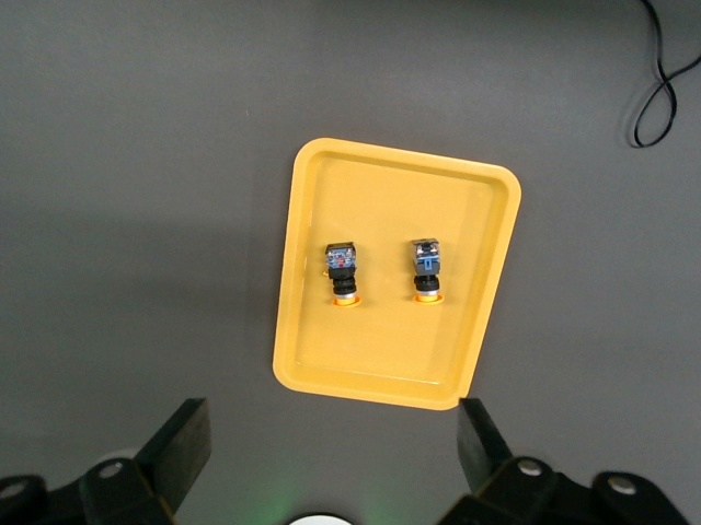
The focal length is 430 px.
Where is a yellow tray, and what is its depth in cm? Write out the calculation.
Location: (395, 350)
Opposite edges: (283, 259), (494, 293)
Size in the image = √((494 − 283)² + (293 − 259)²) = 214 px
Actual size ≈ 26.6 cm
Depth = focal length × actual size ÷ size in the image = 430 × 26.6 ÷ 214 = 53.4 cm
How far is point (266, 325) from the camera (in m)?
0.58
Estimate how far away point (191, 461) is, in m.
0.14
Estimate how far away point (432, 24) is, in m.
0.46
